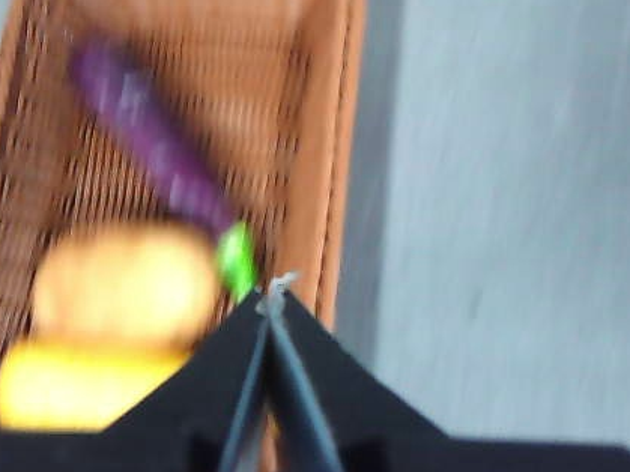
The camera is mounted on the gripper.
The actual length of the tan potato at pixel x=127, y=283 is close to 0.089m.
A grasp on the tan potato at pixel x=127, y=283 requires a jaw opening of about 0.054m.
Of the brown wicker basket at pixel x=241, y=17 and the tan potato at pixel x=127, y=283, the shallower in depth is the tan potato.
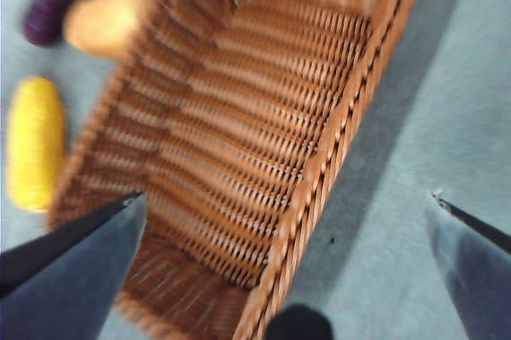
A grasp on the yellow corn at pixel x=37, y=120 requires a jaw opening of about 0.048m.
